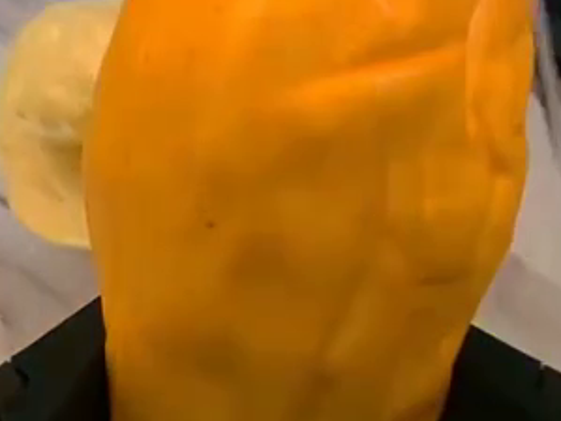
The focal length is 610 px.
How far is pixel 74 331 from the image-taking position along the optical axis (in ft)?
0.266

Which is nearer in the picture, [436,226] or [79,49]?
[436,226]

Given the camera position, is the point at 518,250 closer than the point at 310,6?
No

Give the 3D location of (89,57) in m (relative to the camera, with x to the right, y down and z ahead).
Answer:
(-0.053, -0.042, 0.162)

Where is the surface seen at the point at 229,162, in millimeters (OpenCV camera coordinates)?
(-6, -5, 66)

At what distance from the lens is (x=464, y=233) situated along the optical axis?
72 millimetres

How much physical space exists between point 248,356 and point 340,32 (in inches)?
1.48

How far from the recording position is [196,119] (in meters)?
0.066

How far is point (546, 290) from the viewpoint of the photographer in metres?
0.244

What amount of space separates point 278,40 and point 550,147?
0.674 ft

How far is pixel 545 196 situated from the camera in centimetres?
24.3

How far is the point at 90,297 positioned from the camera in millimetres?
211

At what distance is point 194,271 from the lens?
7.0 cm

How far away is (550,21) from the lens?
0.748 feet

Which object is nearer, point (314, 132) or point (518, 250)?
point (314, 132)

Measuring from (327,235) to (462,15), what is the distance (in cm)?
2.8
